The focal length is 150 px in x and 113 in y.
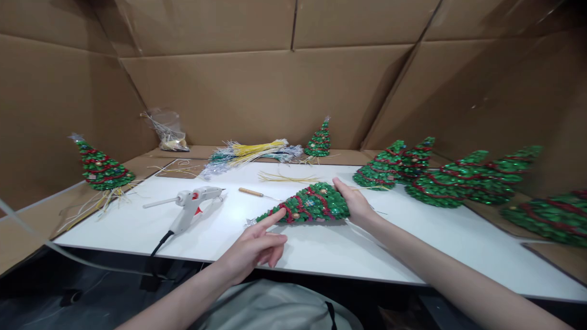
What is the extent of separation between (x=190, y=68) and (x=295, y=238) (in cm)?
132.0

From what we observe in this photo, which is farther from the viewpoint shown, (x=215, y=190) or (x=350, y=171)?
(x=350, y=171)

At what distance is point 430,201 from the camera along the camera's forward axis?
0.442 metres

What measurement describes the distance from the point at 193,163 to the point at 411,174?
688 mm

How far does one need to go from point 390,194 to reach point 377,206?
86 mm

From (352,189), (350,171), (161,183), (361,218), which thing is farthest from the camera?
(350,171)

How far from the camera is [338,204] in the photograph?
0.297 meters

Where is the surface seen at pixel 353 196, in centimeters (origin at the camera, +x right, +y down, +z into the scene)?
(9.9, 7.3, 29.3)

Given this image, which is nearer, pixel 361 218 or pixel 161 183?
pixel 361 218

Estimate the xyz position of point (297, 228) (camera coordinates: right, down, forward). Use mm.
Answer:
(5, 170, 310)

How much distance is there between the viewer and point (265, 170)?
501 millimetres

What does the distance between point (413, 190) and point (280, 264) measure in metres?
0.406

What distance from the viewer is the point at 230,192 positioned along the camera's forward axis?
1.236 ft

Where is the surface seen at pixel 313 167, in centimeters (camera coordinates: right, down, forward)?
(6.4, 1.3, 55.7)

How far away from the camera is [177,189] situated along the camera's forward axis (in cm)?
36.1

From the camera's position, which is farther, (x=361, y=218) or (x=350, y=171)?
(x=350, y=171)

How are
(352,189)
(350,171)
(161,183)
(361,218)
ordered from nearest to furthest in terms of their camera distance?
1. (361,218)
2. (352,189)
3. (161,183)
4. (350,171)

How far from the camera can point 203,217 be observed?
294 millimetres

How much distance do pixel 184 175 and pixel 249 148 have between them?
27.0cm

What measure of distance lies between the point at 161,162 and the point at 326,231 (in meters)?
0.612

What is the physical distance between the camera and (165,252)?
8.41 inches

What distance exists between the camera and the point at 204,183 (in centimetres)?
40.5

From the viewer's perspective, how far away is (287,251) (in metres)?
0.262
